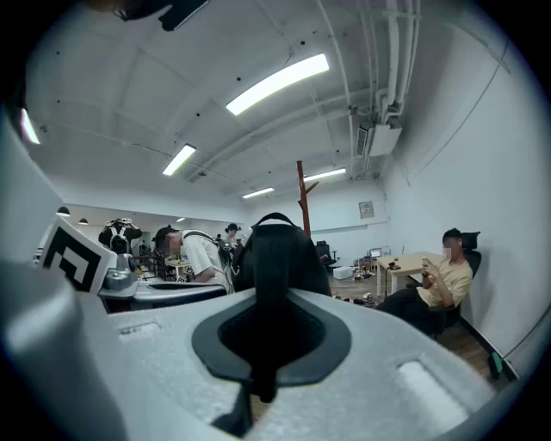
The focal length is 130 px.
Q1. How far away from the viewer does point x=324, y=245 sit? Tell me briefly.
A1. Point x=324, y=245 lies at roughly 13.8 ft from the camera.

Q2. Give the pixel coordinates of the coat rack.
A2. x=304, y=202

Q3. Is point x=234, y=191 farther from the camera than point x=185, y=194?
A3. Yes.

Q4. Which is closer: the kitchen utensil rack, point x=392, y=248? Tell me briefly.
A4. I can't see the kitchen utensil rack here.

